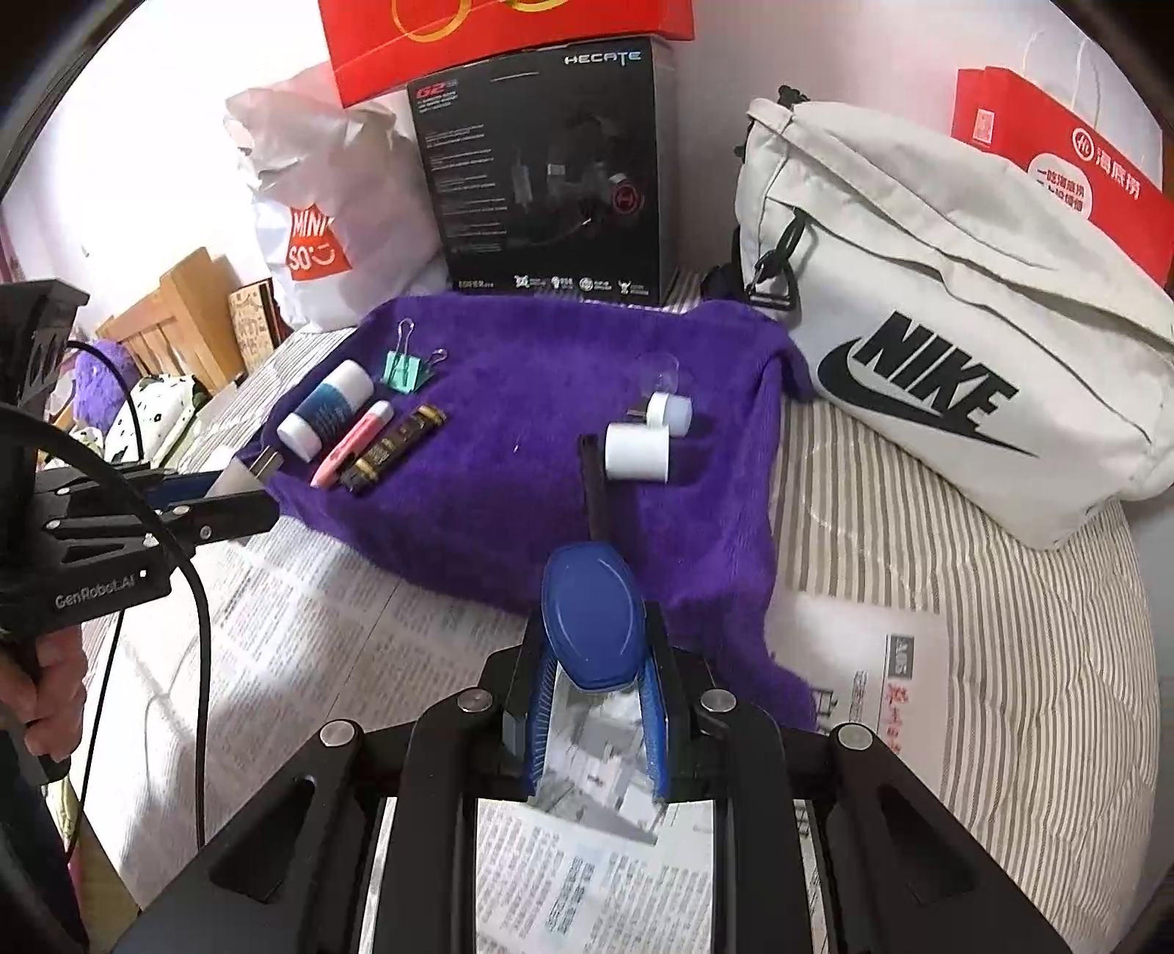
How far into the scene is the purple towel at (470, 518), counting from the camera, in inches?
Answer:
Looks like 9.1 inches.
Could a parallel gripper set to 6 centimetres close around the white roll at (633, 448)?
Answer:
Yes.
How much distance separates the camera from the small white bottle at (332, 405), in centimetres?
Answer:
I'd say 27.2 centimetres.
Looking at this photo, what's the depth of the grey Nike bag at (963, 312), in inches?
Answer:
6.3 inches from the camera.
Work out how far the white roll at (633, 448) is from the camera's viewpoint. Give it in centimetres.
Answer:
Roughly 21.9 centimetres.
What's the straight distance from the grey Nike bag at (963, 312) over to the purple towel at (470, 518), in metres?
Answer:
The distance is about 0.285 metres.
